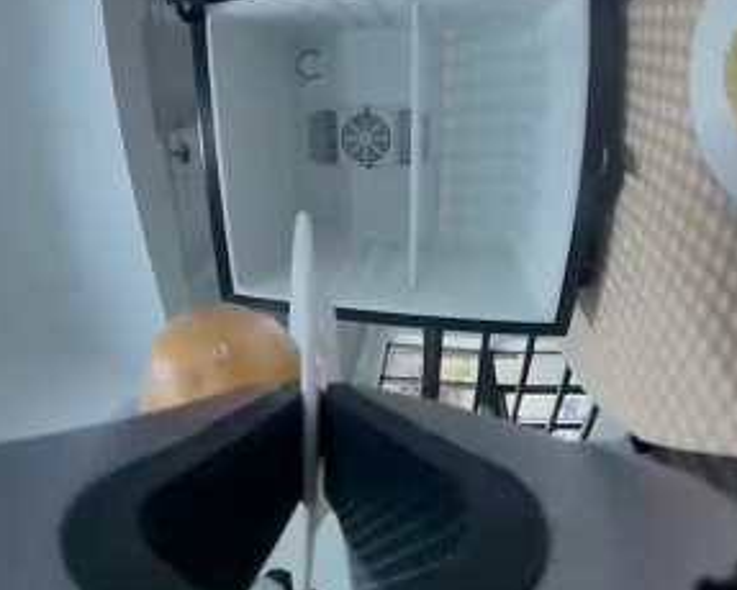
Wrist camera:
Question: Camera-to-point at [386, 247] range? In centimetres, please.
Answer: 61.1 cm

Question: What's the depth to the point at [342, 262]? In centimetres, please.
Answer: 56.6 cm

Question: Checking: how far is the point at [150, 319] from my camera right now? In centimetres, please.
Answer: 168.4 cm

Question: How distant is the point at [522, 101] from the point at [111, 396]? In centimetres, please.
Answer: 222.7 cm

